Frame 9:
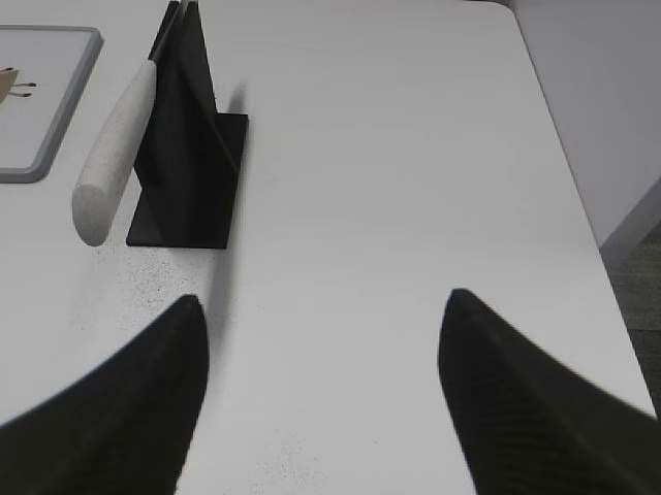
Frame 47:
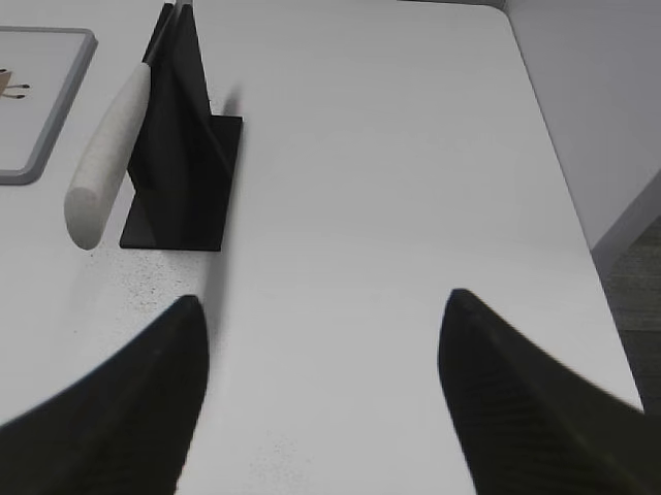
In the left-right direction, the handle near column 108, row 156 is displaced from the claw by 10.8 cm to the left.
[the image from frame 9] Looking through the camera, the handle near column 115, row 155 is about 25.9 cm away.
